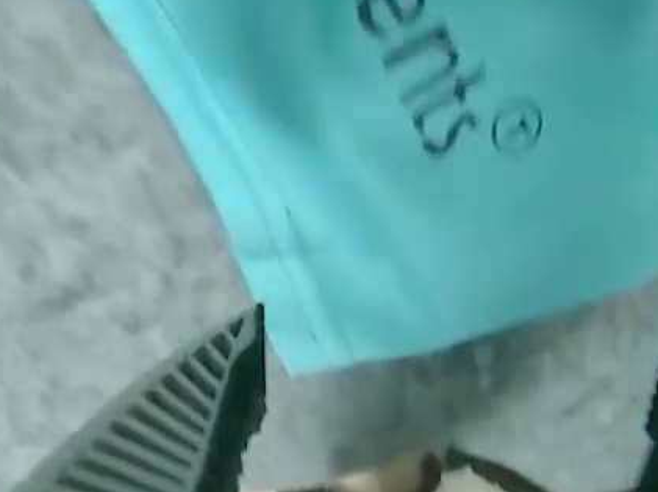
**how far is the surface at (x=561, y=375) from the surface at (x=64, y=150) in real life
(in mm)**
roughly 140 mm

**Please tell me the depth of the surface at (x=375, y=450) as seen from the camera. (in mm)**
roughly 214 mm

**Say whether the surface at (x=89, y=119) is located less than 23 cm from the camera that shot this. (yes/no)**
yes

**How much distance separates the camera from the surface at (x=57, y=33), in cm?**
roughly 13.2 cm

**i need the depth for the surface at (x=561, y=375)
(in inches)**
roughly 7.8 in

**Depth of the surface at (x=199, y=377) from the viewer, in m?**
roughly 0.109 m

